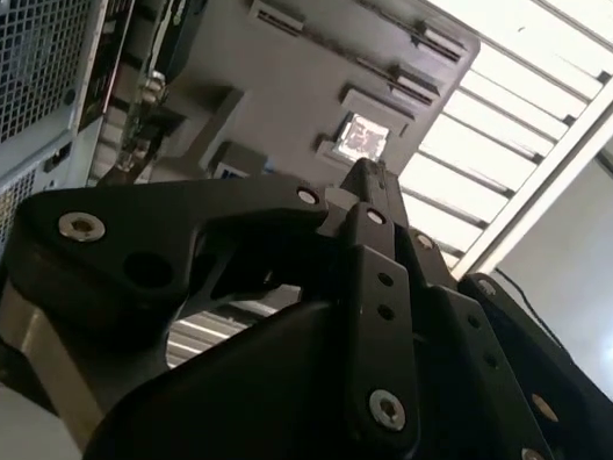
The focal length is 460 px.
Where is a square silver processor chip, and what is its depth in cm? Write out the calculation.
Location: (362, 138)
Edge pixels: (342, 131), (382, 150)
Span in the image = √((382 − 342)² + (150 − 131)²) = 44 px
Actual span ≈ 3.5 cm
Depth = focal length × actual span ÷ span in the image = 460 × 3.5 ÷ 44 = 36.6 cm
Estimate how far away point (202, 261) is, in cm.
9.0
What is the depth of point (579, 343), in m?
1.573
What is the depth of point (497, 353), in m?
0.084
